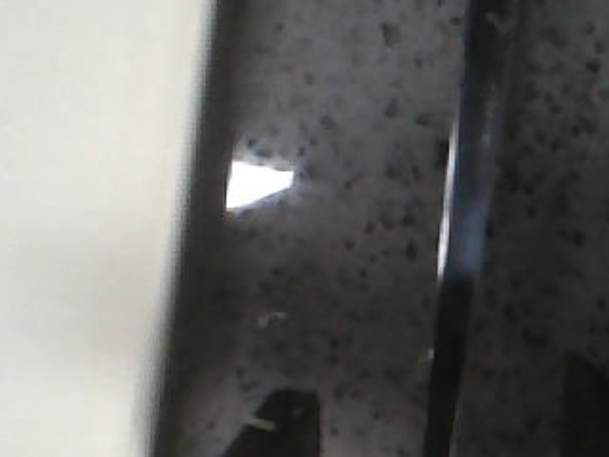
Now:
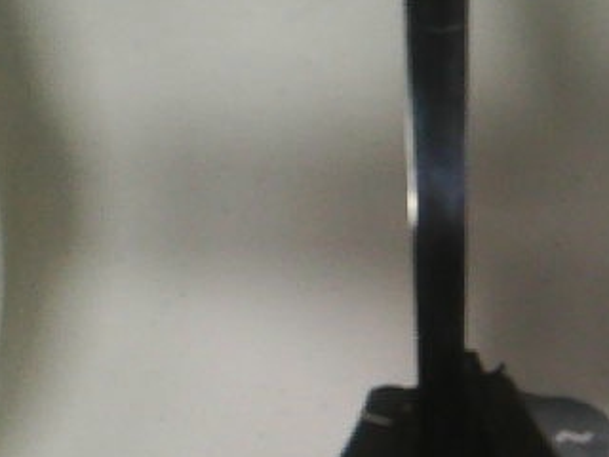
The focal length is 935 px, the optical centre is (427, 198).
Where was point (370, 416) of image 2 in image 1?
on the gripper
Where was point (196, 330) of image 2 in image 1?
out of view
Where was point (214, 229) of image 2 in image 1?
out of view
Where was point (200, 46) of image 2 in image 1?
out of view
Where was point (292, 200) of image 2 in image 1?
out of view
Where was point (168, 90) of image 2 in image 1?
out of view
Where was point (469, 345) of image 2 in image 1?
out of view
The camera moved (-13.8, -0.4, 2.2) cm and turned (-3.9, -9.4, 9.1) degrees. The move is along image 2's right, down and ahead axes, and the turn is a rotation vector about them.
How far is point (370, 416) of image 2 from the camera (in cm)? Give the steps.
Match in image 1: it moves with the camera, so can't triangulate
Depth by eye ≈ 10.3 cm
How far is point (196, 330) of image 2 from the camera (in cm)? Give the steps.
Match in image 1: out of view, so can't triangulate
Depth by eye ≈ 15.5 cm
